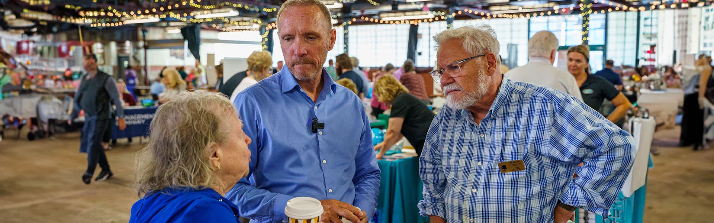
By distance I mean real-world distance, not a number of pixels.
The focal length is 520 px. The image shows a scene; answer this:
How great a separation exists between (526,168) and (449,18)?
16.0m

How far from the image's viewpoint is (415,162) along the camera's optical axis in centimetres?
387

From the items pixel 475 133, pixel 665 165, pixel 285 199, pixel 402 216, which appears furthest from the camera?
pixel 665 165

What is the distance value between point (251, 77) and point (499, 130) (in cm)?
356

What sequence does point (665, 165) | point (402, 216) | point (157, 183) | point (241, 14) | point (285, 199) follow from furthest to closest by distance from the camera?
point (241, 14) > point (665, 165) > point (402, 216) > point (285, 199) > point (157, 183)

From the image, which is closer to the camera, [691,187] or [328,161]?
[328,161]

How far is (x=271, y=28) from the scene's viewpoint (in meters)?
19.8

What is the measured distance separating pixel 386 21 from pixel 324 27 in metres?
19.6

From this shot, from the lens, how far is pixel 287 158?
1.54 metres

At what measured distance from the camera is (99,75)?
6.09 meters

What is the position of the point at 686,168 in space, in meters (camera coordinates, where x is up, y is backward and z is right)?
(-0.77, -7.04, 4.47)

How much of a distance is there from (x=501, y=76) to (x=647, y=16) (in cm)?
1799

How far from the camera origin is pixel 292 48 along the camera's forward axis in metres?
1.53

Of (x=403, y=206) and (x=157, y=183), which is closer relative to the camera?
(x=157, y=183)

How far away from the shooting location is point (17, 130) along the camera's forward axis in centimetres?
1170

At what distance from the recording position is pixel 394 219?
3648mm

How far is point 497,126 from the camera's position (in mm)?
1661

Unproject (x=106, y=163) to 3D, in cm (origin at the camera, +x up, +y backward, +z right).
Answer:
(-64, -634, -306)

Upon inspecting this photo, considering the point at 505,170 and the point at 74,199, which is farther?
the point at 74,199

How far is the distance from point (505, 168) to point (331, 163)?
0.55 metres

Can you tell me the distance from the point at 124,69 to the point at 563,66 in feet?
59.2

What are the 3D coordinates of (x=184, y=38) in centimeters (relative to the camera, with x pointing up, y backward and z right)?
(228, -1614, -535)

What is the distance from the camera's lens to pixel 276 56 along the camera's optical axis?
837 inches
